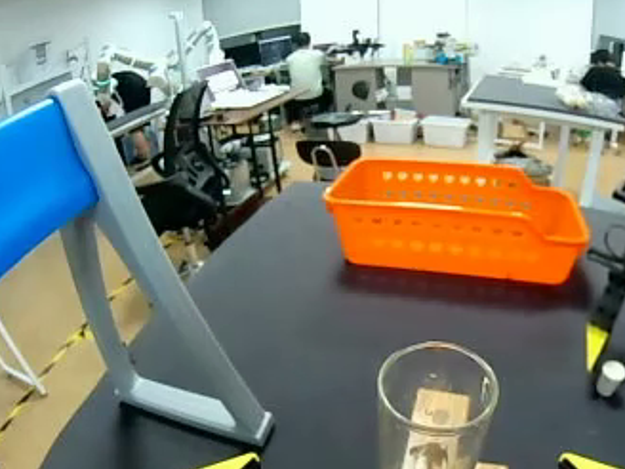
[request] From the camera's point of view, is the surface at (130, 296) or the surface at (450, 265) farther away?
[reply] surface at (130, 296)
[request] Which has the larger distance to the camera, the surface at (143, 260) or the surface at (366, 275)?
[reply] surface at (366, 275)
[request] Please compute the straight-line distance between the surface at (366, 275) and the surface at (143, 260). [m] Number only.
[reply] 0.286
